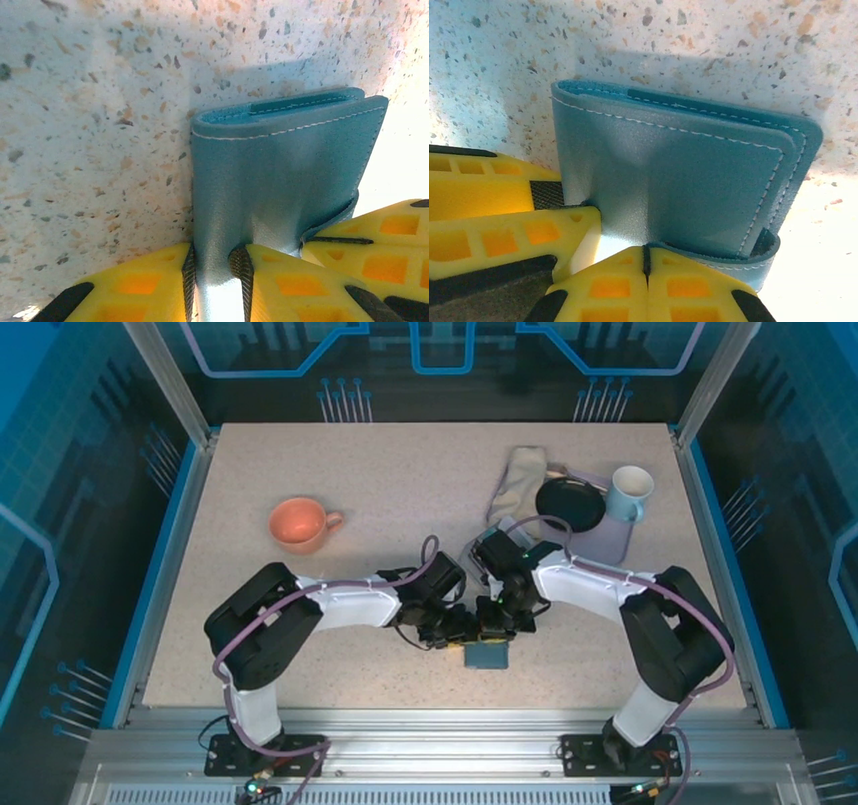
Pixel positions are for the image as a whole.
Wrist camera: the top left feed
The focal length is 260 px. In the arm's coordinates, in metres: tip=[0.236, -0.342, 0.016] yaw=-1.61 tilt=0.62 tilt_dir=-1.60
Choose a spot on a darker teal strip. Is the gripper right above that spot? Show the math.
Darker teal strip: at (301, 102)
Spot straight below the gripper: (217, 256)
Offset right in the picture: about 0.036 m
Offset up in the picture: about 0.050 m
Picture right, in the arm's axes = (cos(yaw), sin(yaw)) = (cos(-1.61), sin(-1.61)) = (-0.039, -0.999)
Picture up, in the arm's axes = (-sin(yaw), cos(yaw)) = (0.999, -0.039)
Move = offset right * picture right + offset up * picture up = 0.036 * (-0.039, -0.999) + 0.050 * (0.999, -0.039) = (0.049, -0.038) m
Target = tip + move = (0.236, -0.342) + (0.049, -0.038) = (0.285, -0.380) m
Length of the move = sqrt(0.049^2 + (-0.038)^2) = 0.062 m
Lined up (within 0.02 m)? 0.062 >= 0.02, so no
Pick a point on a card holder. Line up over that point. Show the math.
Card holder: at (281, 167)
Spot straight below the gripper: (217, 256)
Offset right in the picture: about 0.016 m
Offset up in the picture: about 0.037 m
Picture right, in the arm's axes = (cos(yaw), sin(yaw)) = (cos(-1.61), sin(-1.61)) = (-0.039, -0.999)
Picture up, in the arm's axes = (-sin(yaw), cos(yaw)) = (0.999, -0.039)
Move = offset right * picture right + offset up * picture up = 0.016 * (-0.039, -0.999) + 0.037 * (0.999, -0.039) = (0.036, -0.017) m
Target = tip + move = (0.236, -0.342) + (0.036, -0.017) = (0.272, -0.359) m
Length of the move = sqrt(0.036^2 + (-0.017)^2) = 0.040 m
Already lined up (within 0.02 m)? 0.040 >= 0.02, so no
